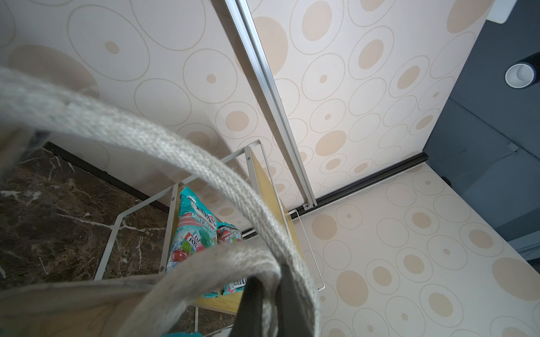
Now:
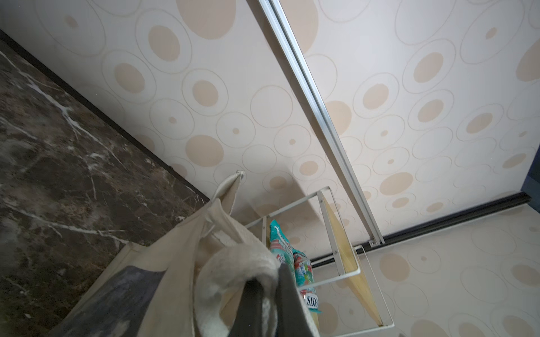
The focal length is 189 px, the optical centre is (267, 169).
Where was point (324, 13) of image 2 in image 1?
out of view
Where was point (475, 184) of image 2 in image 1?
[394, 144]
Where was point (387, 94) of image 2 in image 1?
[330, 20]
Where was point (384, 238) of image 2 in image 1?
[316, 201]
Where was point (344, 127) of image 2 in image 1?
[279, 64]
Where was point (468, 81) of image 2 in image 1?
[409, 21]
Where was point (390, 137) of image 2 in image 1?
[329, 85]
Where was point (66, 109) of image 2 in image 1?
out of view
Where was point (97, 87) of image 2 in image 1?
out of view
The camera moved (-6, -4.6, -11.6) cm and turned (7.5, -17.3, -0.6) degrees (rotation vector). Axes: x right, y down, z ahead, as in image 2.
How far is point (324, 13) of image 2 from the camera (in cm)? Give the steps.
Same point in image 1: out of view, so can't triangulate
Depth ≈ 35.1 cm
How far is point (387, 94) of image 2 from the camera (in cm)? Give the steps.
Same point in image 1: (330, 20)
Lens distortion: small, but non-square pixels can throw off triangulation
Depth ≈ 44.9 cm
